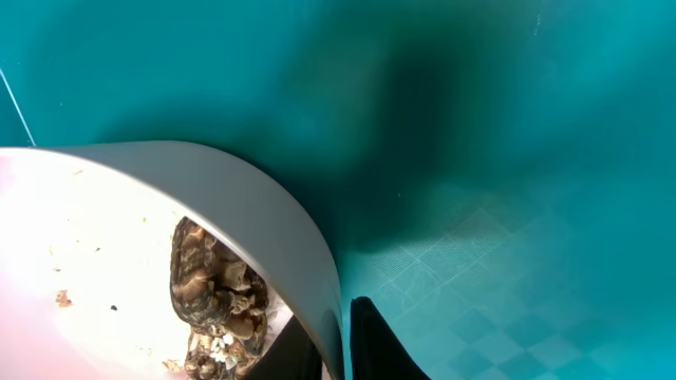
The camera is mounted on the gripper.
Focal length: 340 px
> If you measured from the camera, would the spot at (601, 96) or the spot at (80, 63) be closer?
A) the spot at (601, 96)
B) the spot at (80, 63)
A
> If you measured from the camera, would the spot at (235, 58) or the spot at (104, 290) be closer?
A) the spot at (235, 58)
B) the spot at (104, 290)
A
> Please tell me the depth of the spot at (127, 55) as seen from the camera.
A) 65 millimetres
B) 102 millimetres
B
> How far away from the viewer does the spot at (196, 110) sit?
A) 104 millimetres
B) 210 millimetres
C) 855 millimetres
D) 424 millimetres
A
